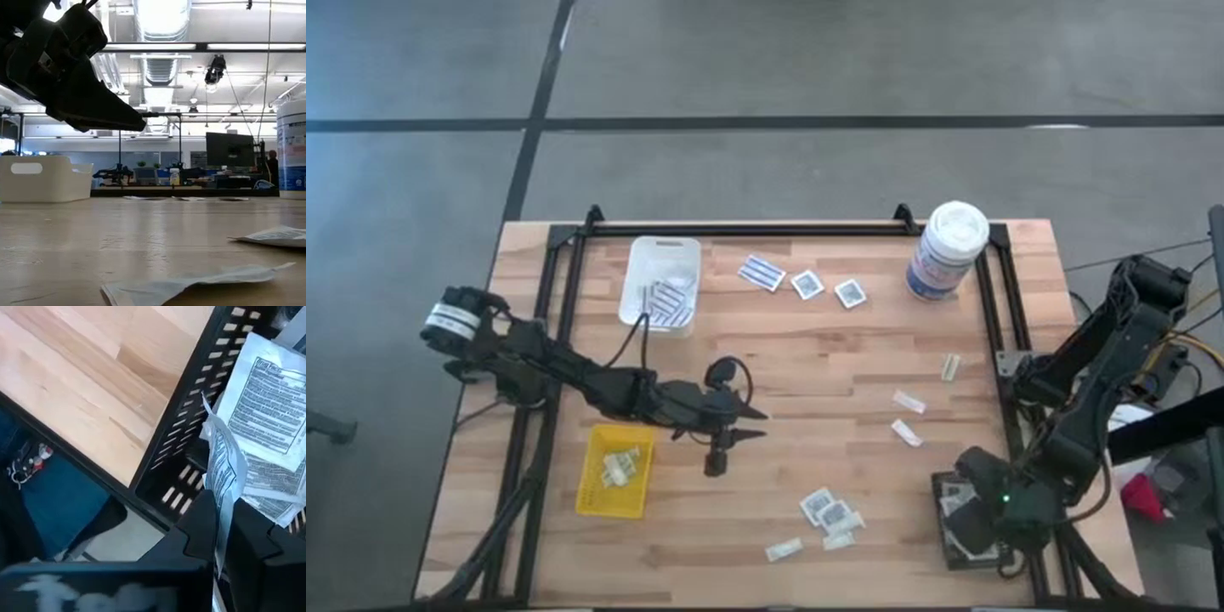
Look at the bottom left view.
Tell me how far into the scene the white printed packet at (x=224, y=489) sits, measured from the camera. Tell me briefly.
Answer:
About 3.8 inches from the camera.
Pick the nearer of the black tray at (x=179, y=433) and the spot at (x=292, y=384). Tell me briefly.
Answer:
It looks like the spot at (x=292, y=384) is nearer.
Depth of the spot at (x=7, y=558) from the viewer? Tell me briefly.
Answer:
That's 24.5 inches.
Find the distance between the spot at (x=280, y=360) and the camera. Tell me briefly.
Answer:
4.7 inches from the camera.
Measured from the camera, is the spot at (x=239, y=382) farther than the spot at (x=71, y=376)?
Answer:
nope
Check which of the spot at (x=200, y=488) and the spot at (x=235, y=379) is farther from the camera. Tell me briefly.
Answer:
The spot at (x=200, y=488), by depth.
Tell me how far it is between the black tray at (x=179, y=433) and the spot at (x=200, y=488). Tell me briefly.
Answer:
Approximately 2.0 inches.
